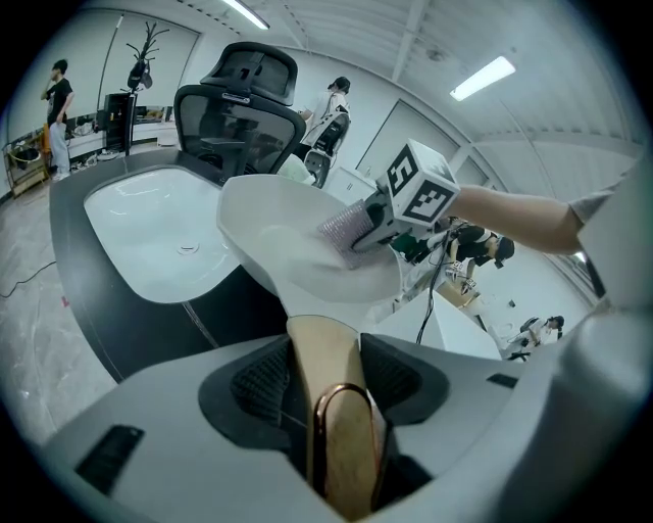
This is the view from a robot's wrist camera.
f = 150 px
Out of point (333, 231) and point (410, 265), which is closer in?
point (333, 231)
